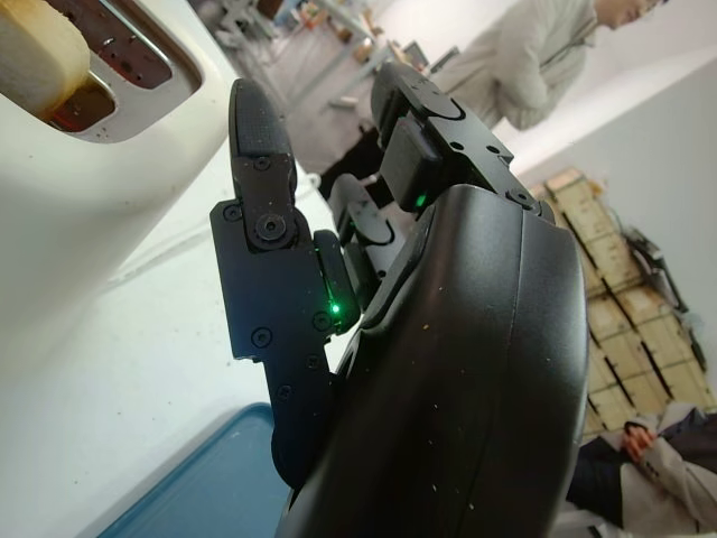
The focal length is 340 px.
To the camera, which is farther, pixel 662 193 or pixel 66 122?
pixel 662 193

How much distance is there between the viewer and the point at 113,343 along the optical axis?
210 mm

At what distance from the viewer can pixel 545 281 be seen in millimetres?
64

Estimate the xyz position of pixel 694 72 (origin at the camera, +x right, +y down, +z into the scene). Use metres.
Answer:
(2.386, -1.309, 2.197)

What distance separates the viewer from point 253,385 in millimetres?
275

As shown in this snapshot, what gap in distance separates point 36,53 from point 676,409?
1673 mm

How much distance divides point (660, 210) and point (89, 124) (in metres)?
3.29

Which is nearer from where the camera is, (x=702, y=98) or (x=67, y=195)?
(x=67, y=195)

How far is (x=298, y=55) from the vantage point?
99.14 inches

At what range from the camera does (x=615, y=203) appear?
2498mm

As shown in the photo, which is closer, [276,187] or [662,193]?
[276,187]

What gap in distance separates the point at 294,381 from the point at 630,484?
152.6 cm

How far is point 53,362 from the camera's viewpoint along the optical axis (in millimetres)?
183

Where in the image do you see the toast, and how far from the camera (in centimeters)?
(35,56), 7.8 centimeters

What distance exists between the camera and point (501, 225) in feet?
0.22

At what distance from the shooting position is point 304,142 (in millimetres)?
2240

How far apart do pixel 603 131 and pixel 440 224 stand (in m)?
3.17

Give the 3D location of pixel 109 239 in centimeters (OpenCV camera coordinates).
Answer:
(-6.9, -0.7, 9.7)
